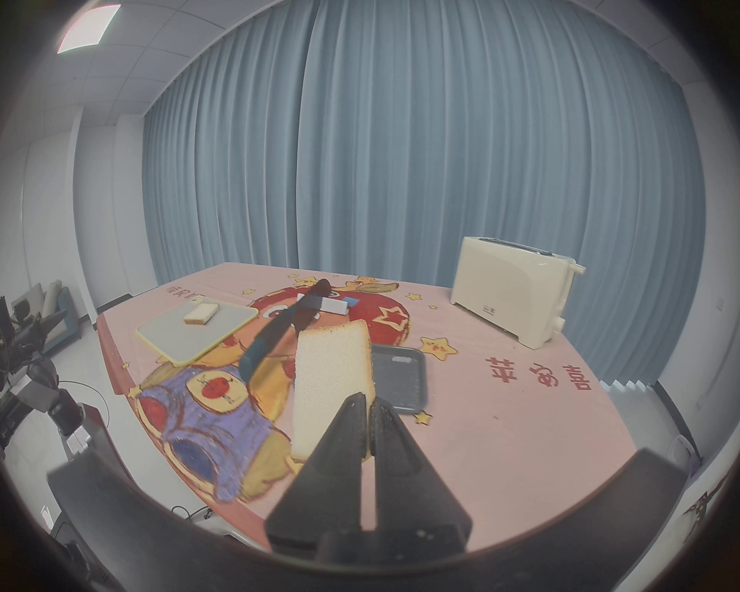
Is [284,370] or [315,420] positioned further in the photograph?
[284,370]

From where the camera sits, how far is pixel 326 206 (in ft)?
3.453

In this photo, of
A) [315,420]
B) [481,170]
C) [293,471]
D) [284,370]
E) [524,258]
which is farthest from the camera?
[481,170]

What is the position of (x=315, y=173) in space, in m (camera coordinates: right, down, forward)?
(-0.306, -0.695, 1.005)

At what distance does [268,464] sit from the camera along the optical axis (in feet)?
0.436

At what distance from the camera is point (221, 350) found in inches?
10.49

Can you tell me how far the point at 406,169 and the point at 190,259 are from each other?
2211 mm

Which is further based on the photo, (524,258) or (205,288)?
(205,288)

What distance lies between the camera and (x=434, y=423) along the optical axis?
18.1 centimetres

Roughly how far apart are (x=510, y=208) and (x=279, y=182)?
1294 millimetres

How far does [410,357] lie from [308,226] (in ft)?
3.496

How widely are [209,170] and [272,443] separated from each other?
1990 mm

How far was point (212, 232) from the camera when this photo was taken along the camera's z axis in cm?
140.6

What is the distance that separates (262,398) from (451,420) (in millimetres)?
212

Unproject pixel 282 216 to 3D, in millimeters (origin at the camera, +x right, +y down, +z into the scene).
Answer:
(-542, -495, 1135)

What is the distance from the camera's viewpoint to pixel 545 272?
255 mm

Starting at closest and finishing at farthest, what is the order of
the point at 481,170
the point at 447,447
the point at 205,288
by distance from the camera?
the point at 447,447
the point at 205,288
the point at 481,170

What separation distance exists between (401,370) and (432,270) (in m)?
0.839

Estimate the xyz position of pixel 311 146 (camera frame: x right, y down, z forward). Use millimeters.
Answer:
(-324, -841, 935)

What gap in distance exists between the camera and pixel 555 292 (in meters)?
0.247

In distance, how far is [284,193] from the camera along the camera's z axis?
3.479ft

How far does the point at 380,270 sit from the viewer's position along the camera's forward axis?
1110 millimetres

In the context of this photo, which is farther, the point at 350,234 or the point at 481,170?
the point at 350,234
